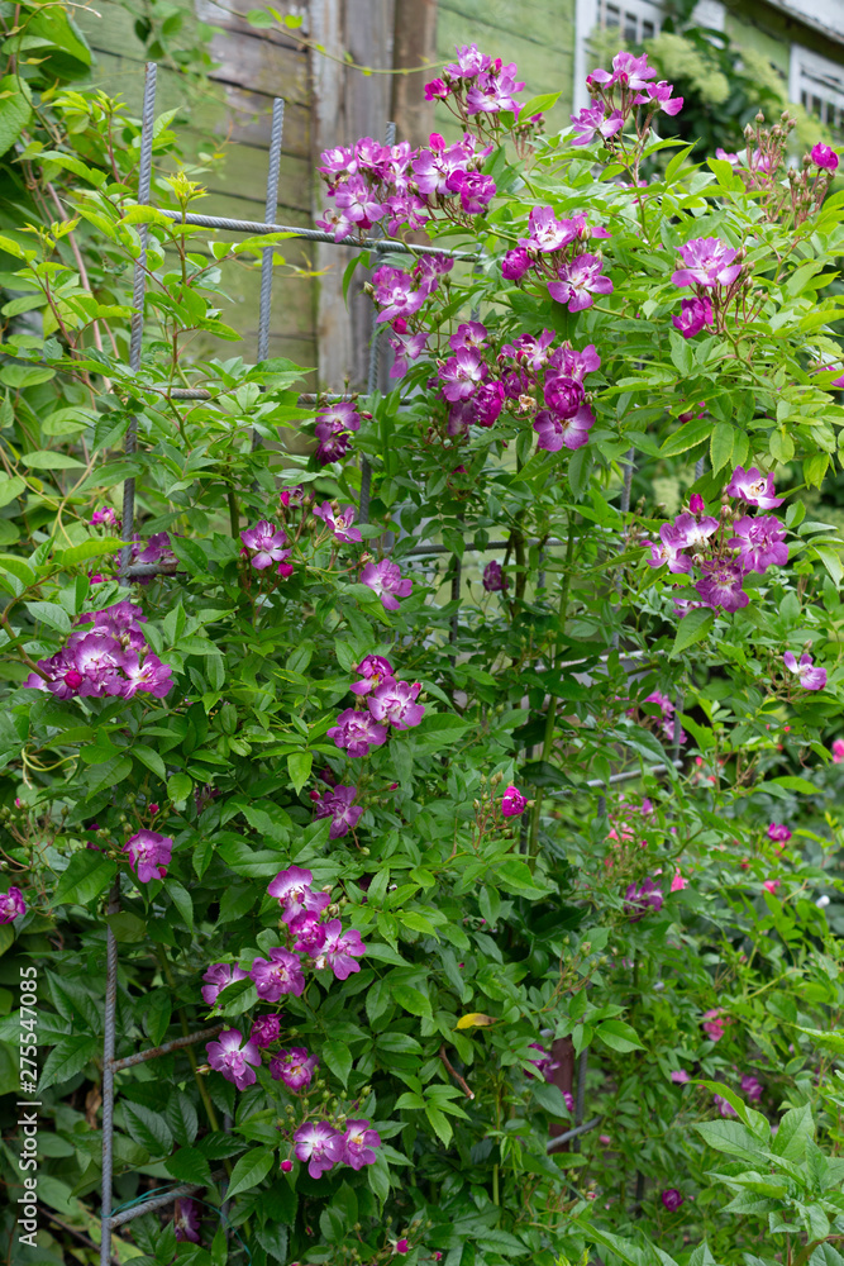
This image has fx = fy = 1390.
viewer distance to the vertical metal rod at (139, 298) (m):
1.55
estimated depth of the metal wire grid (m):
1.61
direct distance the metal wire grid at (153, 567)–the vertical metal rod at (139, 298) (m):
0.30
